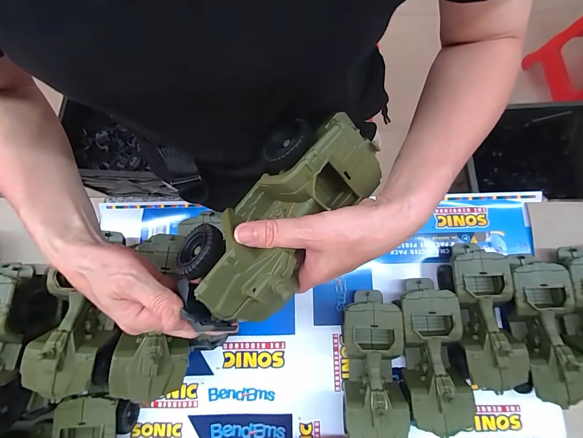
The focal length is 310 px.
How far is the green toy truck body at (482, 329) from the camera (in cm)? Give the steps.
Opposite edges: (468, 244), (498, 393)
Physical span ≈ 21.4 cm
Apparent span = √((498 − 468)² + (393 − 244)²) = 152 px
Depth = focal length × physical span ÷ apparent span = 310 × 21.4 ÷ 152 = 43.6 cm
